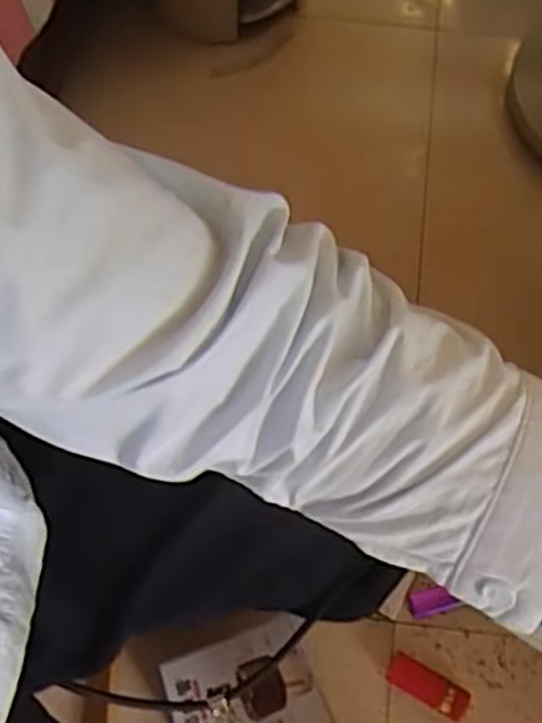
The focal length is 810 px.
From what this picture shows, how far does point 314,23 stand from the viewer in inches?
39.47

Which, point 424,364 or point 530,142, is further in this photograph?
point 530,142

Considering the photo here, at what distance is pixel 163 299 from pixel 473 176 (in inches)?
32.24

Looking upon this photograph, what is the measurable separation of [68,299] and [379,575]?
25.5cm

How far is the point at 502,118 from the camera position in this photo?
0.98 meters

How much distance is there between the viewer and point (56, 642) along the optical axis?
451 mm

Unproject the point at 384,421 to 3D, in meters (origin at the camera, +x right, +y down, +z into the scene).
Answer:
(0.042, 0.021, 0.292)

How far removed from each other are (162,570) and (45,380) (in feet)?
0.63

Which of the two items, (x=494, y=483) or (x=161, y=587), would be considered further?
(x=161, y=587)

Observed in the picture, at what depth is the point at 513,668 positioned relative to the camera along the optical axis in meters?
0.73

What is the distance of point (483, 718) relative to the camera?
715 mm

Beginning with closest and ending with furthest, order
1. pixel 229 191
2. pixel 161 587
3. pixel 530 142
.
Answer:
pixel 229 191, pixel 161 587, pixel 530 142

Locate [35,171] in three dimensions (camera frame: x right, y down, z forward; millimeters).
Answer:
(-66, -54, 231)

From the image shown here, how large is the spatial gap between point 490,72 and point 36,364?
3.206 ft

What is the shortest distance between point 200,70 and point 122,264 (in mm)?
894

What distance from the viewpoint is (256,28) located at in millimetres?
1018

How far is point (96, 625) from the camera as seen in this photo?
442 millimetres

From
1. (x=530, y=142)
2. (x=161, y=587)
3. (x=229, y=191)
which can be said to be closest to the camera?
(x=229, y=191)

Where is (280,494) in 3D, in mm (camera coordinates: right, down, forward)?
(4, 53, 332)

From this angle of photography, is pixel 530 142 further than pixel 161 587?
Yes

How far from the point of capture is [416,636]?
74.3 cm

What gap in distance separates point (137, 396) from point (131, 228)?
0.177ft

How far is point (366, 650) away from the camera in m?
0.73
